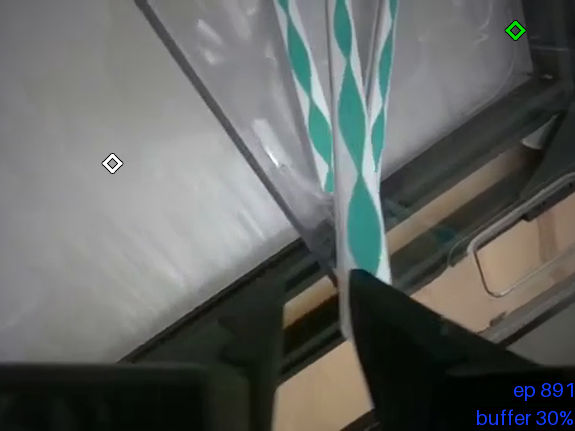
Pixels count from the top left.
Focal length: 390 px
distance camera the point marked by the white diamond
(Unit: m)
0.17 meters
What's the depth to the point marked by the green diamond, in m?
0.19 meters
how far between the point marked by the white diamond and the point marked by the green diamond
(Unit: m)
0.20 meters
